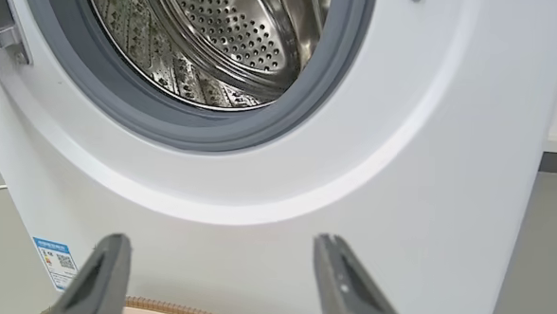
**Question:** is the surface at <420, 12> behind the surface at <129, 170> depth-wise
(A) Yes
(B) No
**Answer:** B

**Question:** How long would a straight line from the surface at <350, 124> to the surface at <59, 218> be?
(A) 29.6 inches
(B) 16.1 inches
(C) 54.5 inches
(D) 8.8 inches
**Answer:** B

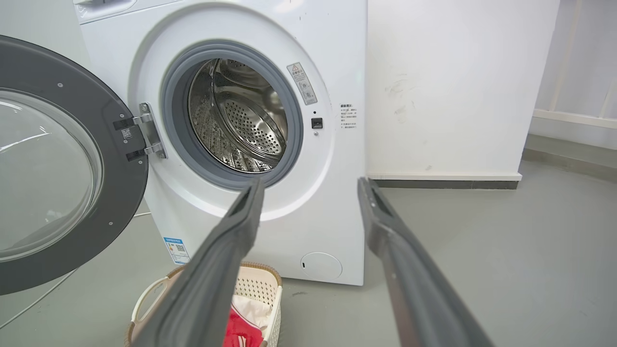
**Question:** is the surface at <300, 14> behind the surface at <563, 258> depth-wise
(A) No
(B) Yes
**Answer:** A

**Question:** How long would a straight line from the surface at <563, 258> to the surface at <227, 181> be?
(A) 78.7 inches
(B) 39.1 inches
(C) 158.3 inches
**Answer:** B

